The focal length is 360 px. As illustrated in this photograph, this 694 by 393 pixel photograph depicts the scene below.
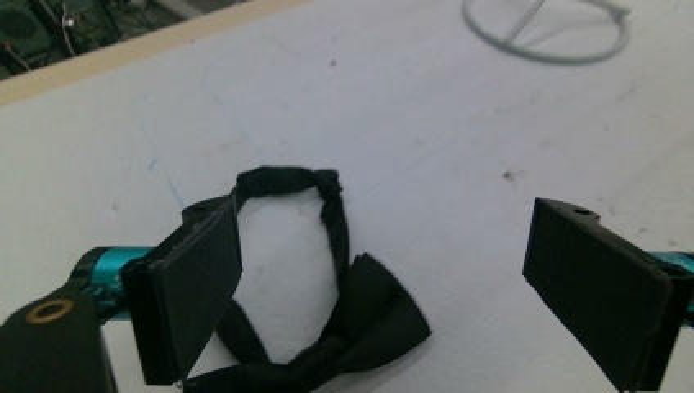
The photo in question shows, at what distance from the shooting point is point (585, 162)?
220 millimetres

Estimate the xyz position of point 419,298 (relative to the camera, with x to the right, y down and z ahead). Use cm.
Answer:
(3.5, 5.0, 17.3)

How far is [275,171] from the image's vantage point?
7.94 inches

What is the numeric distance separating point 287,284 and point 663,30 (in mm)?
373

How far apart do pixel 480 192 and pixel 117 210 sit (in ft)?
0.691

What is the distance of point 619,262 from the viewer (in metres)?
0.068

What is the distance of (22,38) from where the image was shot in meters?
1.097

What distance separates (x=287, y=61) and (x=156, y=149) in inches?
4.70

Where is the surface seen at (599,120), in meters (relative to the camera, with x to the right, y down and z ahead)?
(0.173, -0.052, 0.241)

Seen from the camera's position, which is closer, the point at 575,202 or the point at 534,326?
the point at 534,326

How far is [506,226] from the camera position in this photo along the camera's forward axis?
0.640 ft

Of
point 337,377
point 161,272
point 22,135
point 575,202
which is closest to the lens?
point 161,272

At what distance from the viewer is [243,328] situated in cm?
16.2

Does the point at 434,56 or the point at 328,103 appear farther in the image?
the point at 434,56

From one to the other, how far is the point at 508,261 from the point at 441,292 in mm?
41

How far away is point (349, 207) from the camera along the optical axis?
203 mm

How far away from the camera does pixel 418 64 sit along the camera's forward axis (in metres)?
0.277
